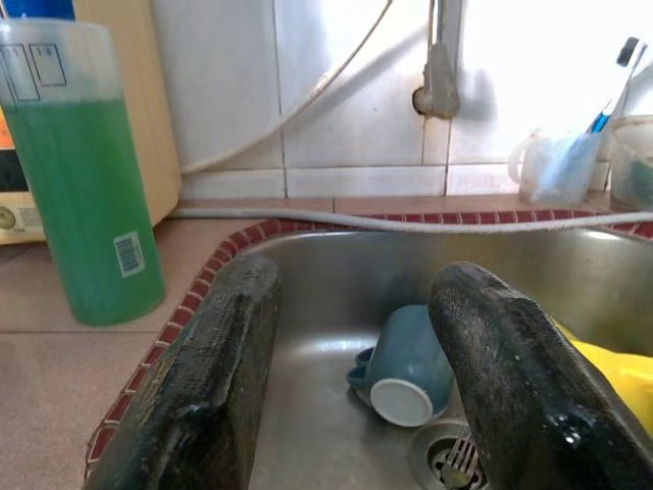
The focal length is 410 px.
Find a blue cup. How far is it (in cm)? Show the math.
Location: (402, 377)
Edges: (379, 340), (448, 397)
Size in the image = √((448 − 379)² + (397 − 340)²) = 89 px
Physical size ≈ 7.6 cm
Depth = focal length × physical size / size in the image = 410 × 7.6 / 89 = 35.0 cm
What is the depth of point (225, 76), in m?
0.436
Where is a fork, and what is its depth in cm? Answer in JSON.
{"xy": [461, 461], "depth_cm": 34.4}
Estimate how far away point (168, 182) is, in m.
0.396
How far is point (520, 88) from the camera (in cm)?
44.2
